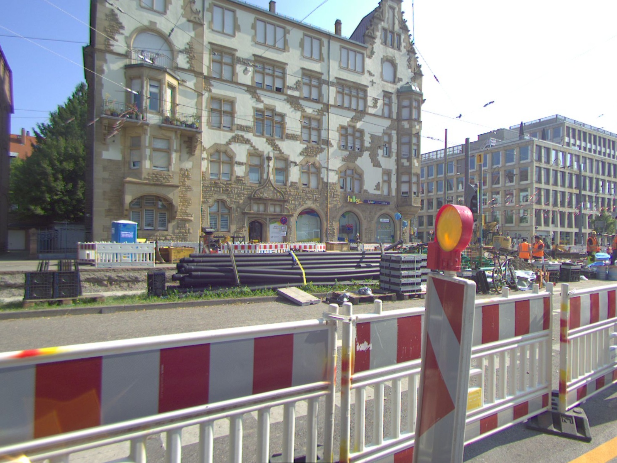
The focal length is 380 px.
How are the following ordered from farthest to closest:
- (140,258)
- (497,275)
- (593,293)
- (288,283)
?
(140,258)
(497,275)
(288,283)
(593,293)

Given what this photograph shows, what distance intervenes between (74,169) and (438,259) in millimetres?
48880

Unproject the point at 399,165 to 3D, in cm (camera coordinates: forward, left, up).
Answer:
(3688, -884, 612)

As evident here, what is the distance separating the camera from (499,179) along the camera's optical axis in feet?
240

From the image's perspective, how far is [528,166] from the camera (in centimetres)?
6843

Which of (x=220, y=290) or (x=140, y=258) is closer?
(x=220, y=290)

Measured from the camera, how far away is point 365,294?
8.40m

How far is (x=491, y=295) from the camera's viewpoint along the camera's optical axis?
8808mm

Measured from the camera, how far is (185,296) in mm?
7172

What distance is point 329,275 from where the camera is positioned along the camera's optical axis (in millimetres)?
9342

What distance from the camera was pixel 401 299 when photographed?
26.3 feet

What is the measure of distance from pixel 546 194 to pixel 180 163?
69389 millimetres

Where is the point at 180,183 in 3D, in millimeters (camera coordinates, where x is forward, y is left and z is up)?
(26444, 8894, 3224)

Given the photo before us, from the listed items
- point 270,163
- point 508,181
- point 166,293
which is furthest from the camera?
point 508,181

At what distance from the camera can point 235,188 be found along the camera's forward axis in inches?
1134

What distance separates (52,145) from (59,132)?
7.88 metres

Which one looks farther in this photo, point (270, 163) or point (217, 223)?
point (270, 163)

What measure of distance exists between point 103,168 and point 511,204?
227ft

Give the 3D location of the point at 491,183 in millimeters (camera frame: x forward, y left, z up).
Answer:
(74894, -36125, 9185)

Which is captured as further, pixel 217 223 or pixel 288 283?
pixel 217 223

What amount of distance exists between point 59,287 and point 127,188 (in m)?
18.9

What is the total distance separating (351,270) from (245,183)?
69.2 feet

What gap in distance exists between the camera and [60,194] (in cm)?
4131
